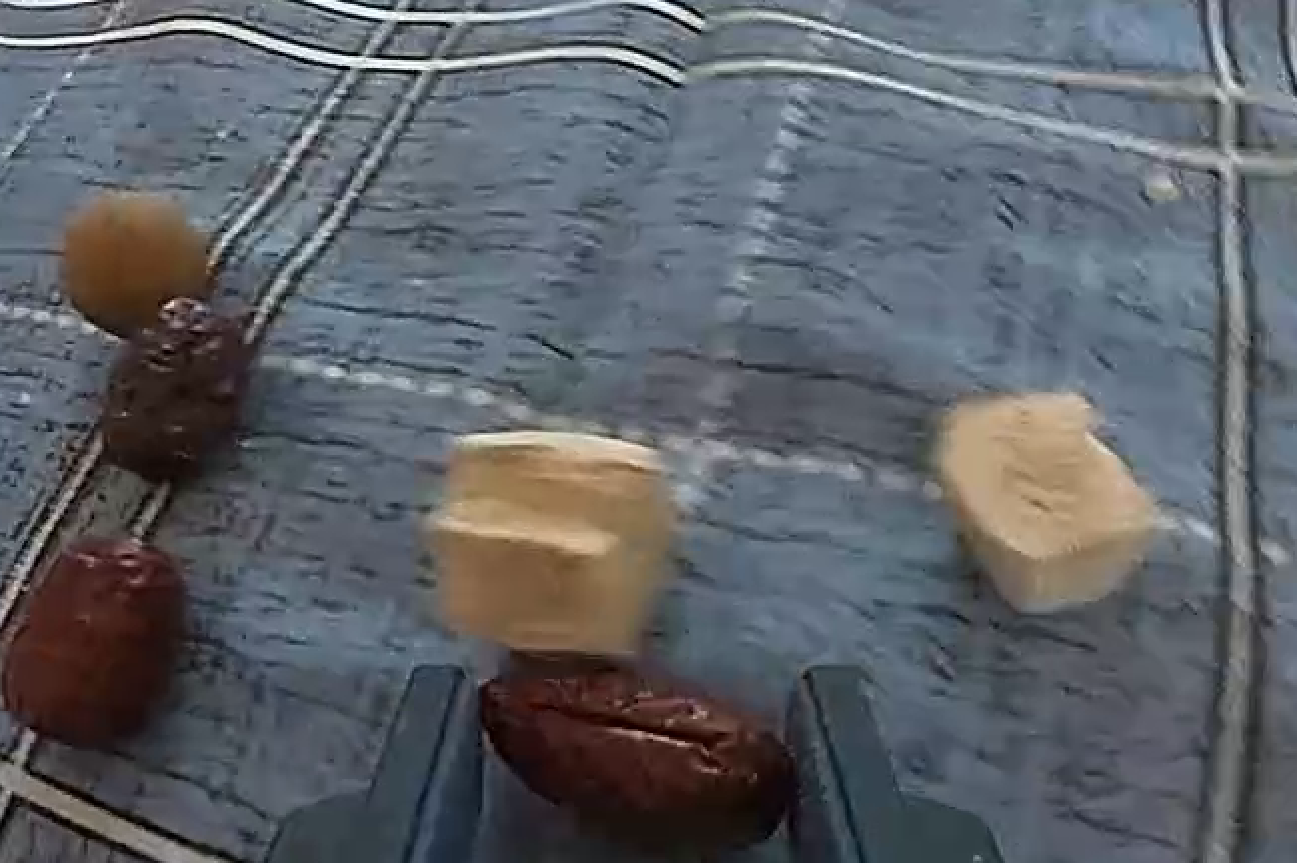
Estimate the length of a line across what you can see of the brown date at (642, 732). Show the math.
True span: about 1.6 cm
Opposite edges: (599, 831), (668, 675)
Apparent span = sqrt((668 - 599)^2 + (831 - 675)^2) = 171 px
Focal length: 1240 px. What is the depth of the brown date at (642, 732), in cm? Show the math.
Depth = focal length * true span / apparent span = 1240 * 1.6 / 171 = 11.6 cm
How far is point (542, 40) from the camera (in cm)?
21.1
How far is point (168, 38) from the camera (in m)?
0.232
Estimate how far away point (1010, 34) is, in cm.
19.7
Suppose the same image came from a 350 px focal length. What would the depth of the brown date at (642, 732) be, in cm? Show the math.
Depth = focal length * true span / apparent span = 350 * 1.6 / 171 = 3.3 cm
